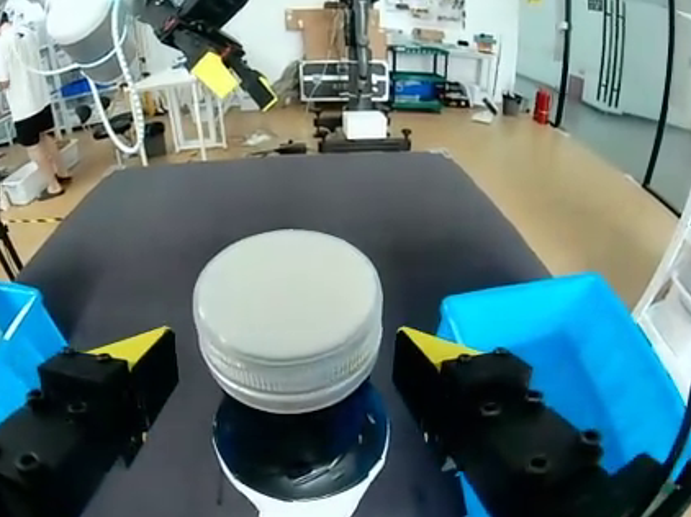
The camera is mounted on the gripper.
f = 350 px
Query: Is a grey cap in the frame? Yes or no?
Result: yes
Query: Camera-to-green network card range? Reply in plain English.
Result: I don't see the green network card anywhere in the frame.
